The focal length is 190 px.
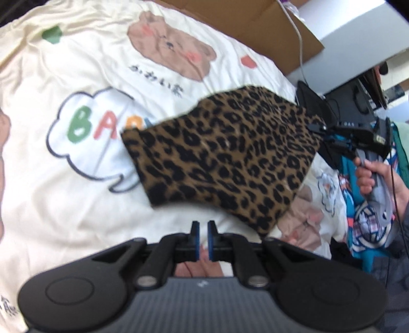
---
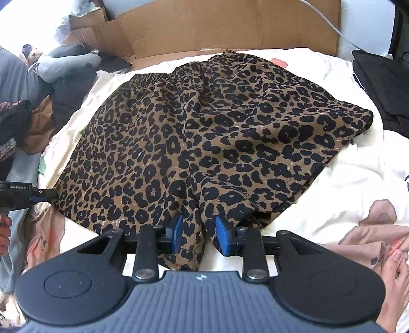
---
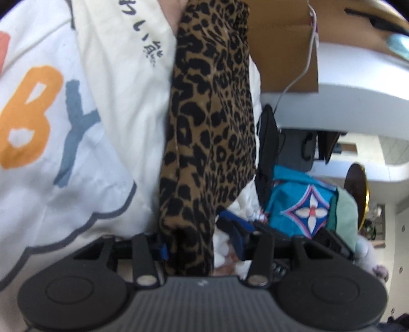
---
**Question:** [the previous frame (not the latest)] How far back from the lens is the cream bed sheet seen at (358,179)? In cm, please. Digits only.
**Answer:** 21.5

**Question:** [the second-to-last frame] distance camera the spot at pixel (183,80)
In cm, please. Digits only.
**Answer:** 38.5

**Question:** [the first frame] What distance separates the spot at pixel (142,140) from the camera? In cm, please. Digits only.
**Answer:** 19.7

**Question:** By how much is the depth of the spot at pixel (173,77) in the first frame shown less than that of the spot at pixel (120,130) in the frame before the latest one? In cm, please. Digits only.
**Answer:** 11.3

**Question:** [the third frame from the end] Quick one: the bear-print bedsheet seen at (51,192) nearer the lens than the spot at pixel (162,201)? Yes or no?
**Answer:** yes

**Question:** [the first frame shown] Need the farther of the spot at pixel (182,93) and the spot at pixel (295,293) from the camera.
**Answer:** spot at pixel (182,93)

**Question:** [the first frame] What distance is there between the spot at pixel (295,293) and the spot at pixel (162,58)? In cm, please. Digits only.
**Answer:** 32.7

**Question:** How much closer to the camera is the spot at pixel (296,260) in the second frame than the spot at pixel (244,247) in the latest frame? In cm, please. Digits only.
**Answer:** 2.9

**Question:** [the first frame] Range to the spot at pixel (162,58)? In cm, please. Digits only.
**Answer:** 26.3

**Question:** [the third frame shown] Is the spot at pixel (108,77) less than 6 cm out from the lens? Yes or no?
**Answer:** no

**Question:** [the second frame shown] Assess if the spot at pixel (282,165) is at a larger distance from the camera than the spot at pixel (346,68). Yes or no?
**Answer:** no

